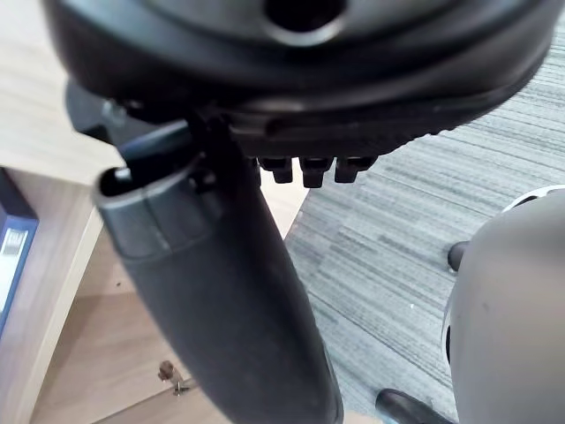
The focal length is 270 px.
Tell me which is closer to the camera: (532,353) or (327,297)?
(532,353)

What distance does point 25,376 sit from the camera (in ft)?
1.17

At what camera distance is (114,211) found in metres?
0.05

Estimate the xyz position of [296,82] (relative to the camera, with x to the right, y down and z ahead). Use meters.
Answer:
(0.001, -0.023, 0.046)

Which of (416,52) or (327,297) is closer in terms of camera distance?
(416,52)

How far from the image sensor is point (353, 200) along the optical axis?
0.65 metres

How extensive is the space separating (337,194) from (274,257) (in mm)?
623

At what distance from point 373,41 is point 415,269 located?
59.6 cm

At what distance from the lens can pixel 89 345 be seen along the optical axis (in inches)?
22.53

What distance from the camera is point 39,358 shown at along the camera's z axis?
0.35 m

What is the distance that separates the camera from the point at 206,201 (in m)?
0.05

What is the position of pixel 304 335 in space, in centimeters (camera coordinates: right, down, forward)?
(0.4, 2.9, 6.4)

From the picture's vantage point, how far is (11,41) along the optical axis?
0.18 m

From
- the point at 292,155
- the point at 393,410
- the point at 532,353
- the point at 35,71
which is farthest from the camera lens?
the point at 393,410

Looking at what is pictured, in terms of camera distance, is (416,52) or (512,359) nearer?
(416,52)

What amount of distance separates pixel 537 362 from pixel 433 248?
466 mm

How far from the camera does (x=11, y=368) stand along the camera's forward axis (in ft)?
1.25

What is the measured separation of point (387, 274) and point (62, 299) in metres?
0.57

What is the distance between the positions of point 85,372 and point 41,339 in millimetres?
243

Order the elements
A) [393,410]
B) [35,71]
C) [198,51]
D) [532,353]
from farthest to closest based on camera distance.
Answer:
[393,410], [35,71], [532,353], [198,51]

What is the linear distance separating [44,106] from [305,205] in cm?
55.1

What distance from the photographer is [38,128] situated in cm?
22.3

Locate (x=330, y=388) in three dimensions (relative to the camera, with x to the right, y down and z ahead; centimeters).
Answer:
(1.1, 4.7, 7.2)
